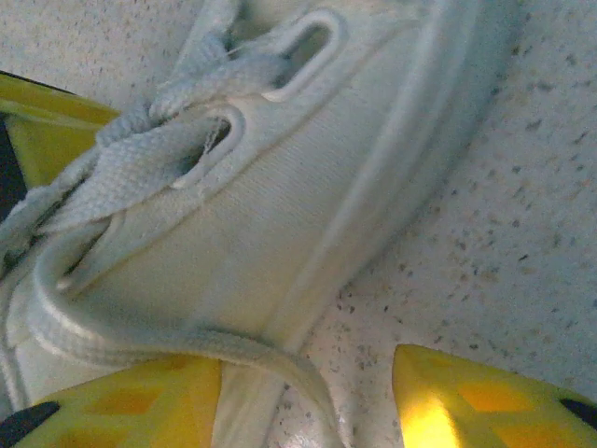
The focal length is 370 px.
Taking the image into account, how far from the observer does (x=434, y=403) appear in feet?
0.21

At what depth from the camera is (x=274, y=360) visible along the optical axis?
0.09 m

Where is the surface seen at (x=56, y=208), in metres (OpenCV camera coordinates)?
(-0.059, -0.005, 0.088)

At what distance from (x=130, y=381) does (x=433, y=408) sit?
59mm

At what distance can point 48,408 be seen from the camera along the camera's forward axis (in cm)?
6.3

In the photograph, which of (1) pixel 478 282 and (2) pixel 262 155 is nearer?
(2) pixel 262 155

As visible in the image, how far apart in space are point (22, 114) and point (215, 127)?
59 mm

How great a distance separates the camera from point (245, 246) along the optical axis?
0.292ft

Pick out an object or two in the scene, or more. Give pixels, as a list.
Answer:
- loose lace (177, 340)

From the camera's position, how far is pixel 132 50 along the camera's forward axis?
8.07 inches

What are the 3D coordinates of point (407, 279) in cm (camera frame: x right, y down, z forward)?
(3.5, 1.7, 11.9)

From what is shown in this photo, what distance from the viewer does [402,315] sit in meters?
0.12

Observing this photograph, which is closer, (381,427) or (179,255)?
(179,255)

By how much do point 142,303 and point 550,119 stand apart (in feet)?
0.39

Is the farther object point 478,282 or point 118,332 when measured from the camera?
point 478,282

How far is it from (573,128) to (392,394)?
0.10m

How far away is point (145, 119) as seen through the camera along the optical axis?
0.09 meters

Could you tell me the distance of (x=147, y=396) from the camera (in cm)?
7.0
